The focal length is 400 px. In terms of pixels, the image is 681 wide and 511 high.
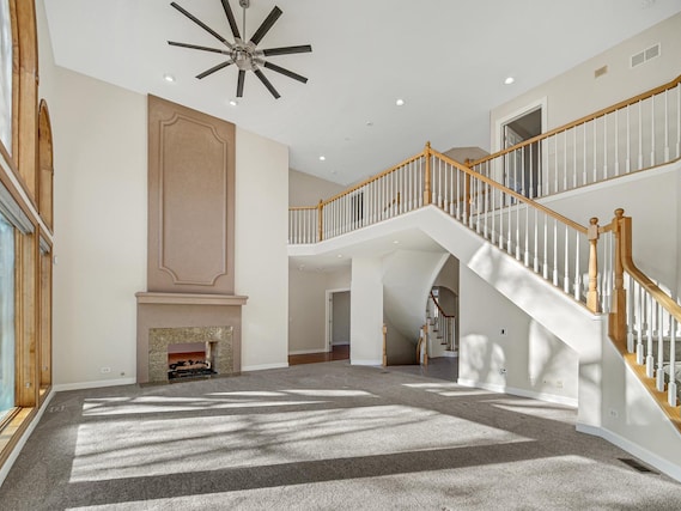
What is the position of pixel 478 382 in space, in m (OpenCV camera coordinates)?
(2.24, 2.06, 6.38)

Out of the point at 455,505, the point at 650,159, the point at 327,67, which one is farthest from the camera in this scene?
the point at 327,67

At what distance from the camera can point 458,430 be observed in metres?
3.98

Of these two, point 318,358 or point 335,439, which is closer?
point 335,439

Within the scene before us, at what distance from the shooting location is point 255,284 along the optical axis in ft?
27.9

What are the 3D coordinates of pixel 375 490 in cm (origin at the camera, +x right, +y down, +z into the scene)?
(24, 160, 270)

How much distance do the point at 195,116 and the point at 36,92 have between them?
3405mm

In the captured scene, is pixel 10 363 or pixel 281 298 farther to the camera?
pixel 281 298

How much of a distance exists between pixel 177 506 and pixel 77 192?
5807mm

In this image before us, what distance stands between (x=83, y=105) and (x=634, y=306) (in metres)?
8.26

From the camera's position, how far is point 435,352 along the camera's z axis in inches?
438

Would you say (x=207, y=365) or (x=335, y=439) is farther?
(x=207, y=365)

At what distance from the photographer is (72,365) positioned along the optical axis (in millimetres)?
6280

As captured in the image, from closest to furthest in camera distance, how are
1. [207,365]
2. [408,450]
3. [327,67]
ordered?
[408,450] < [327,67] < [207,365]

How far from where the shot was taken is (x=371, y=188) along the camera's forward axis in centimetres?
934

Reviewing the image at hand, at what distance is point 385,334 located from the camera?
937 cm

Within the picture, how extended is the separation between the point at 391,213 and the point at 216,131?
398cm

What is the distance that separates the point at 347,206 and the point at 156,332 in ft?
14.9

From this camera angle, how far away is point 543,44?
5587mm

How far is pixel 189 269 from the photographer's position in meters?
7.59

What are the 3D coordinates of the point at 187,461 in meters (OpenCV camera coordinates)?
(-1.23, 1.66, 3.25)

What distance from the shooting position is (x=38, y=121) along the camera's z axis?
493 centimetres

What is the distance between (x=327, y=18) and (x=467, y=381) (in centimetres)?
585
